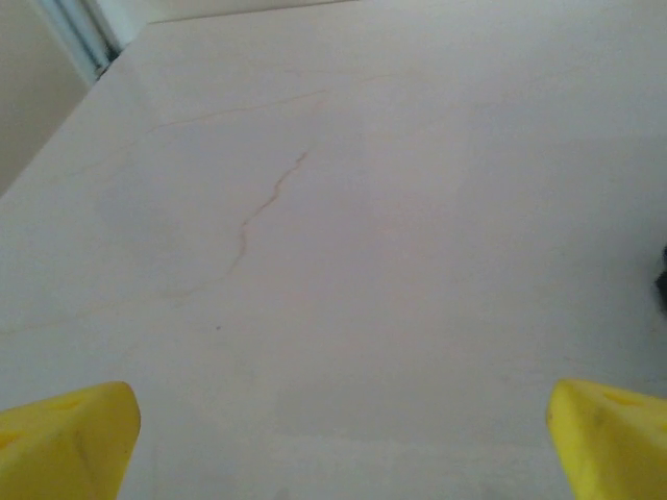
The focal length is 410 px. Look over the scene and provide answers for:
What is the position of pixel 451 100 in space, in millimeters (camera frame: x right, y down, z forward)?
(77, -98, 267)

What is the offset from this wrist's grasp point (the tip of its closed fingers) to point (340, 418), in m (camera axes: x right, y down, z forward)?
(0.001, 0.028, 0.060)

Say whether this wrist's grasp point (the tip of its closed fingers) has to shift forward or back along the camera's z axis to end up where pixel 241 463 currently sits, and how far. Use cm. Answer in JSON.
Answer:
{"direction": "forward", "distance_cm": 5.5}

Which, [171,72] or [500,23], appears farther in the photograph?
[171,72]

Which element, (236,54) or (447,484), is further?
(236,54)

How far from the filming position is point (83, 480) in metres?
0.077

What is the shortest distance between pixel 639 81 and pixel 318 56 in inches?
8.77

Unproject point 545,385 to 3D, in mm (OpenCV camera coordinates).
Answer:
(78, 50, 149)

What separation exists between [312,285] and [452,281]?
6.4 cm

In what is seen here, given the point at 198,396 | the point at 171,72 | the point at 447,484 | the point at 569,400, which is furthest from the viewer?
the point at 171,72

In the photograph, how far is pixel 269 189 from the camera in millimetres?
239

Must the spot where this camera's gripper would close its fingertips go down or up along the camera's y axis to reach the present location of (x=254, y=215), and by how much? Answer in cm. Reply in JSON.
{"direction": "up", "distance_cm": 5.4}

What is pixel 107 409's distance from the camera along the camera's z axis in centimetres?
8.4

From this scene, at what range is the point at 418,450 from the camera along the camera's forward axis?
0.142 meters

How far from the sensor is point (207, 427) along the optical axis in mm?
158

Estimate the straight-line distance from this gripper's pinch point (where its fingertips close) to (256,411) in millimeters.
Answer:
78

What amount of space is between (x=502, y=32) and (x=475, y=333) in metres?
0.259

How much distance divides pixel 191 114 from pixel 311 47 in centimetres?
11.7

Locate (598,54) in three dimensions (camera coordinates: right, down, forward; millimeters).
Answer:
(180, -133, 276)

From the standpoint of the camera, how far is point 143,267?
215 millimetres

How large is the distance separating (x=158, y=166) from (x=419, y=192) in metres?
0.170

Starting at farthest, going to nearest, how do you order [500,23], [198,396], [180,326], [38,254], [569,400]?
[500,23]
[38,254]
[180,326]
[198,396]
[569,400]

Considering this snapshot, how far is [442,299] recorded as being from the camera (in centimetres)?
17.8

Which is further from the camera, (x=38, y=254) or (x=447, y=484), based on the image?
(x=38, y=254)

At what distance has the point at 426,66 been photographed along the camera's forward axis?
0.979 feet

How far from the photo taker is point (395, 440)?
14.5 centimetres

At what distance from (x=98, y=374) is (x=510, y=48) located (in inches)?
13.00
